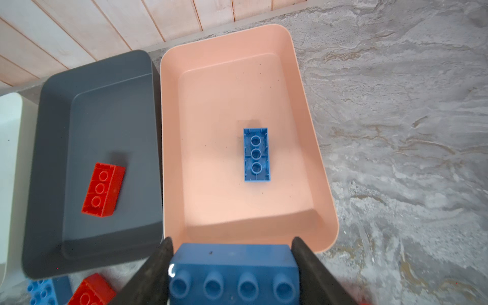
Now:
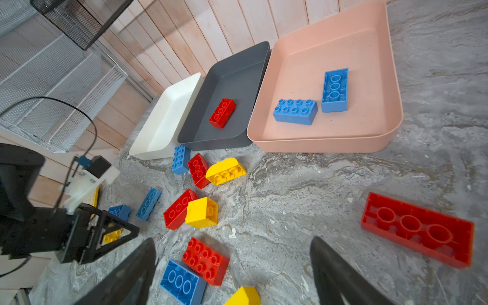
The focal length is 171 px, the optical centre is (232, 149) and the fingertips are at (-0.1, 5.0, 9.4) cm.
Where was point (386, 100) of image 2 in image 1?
[308, 169]
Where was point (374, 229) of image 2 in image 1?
out of view
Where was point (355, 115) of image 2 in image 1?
[282, 183]
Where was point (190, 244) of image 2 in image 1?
out of view
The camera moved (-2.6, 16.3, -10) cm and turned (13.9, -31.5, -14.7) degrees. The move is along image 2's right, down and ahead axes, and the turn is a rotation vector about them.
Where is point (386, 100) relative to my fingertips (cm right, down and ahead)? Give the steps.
In image 1: (308, 169)
Lens distortion: small
Corrected for the turn = (308, 169) rotated by (-13.9, 31.5, 14.7) degrees = (477, 294)
Parallax in y = 294 − 100 = 194 px
Pixels from centre = 294 − 149 = 145 px
Depth = (focal length × move down − pixels from centre × move ahead) ÷ parallax = (171 × 16.3 − 145 × (-10)) ÷ 194 = (2787.3 − (-1450)) ÷ 194 = 4237.3 ÷ 194 = 21.8 cm
Right of the camera ≈ 19.9 cm
Down from the camera ≈ -5.9 cm
From the fingertips = (right, down, depth) − fingertips = (19.9, -5.9, 21.8) − (-0.1, 5.0, 9.4) = (20.0, -10.9, 12.4) cm
Between the fingers? no
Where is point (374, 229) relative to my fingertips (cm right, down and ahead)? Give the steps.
In image 1: out of view, so can't triangulate
Estimated depth ≈ 15.9 cm
Right of the camera ≈ 13.3 cm
Down from the camera ≈ 7.1 cm
From the fingertips = (right, down, depth) − fingertips = (13.3, 7.1, 15.9) − (-0.1, 5.0, 9.4) = (13.4, 2.1, 6.5) cm
Between the fingers? no
